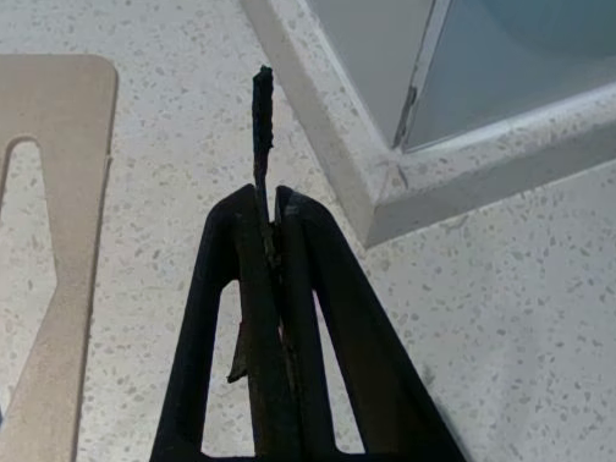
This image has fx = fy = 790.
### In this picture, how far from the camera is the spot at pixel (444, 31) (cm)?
Around 28.9 cm.

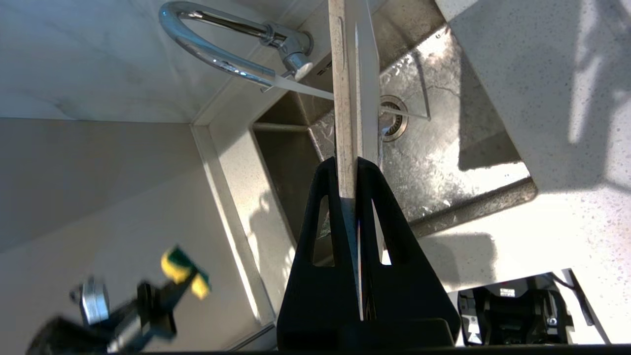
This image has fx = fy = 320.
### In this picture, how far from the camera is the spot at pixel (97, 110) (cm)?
Around 80.8 cm.

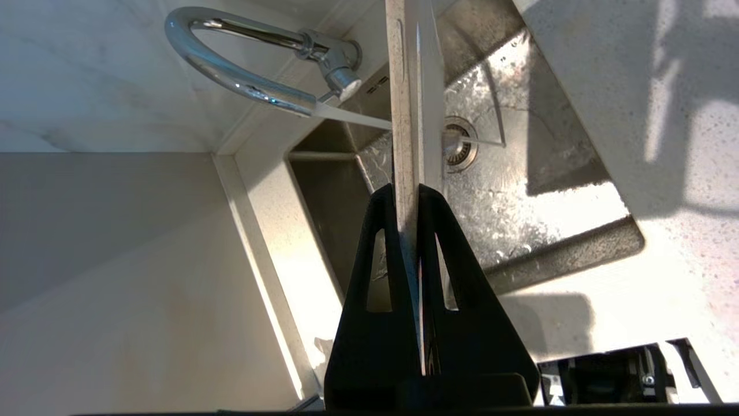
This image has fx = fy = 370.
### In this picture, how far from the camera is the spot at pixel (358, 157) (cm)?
Around 99.4 cm.

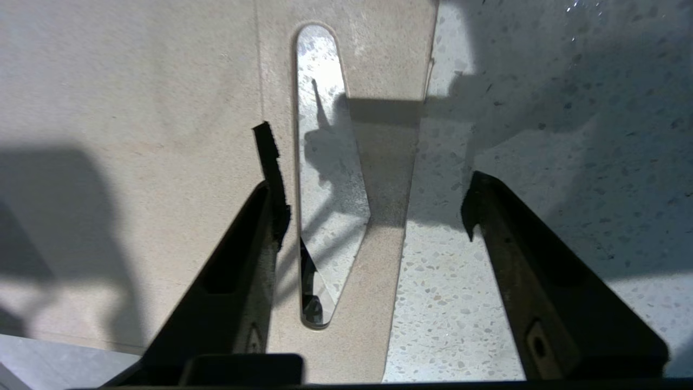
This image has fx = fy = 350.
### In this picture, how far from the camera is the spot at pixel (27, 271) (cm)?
Around 21.7 cm.

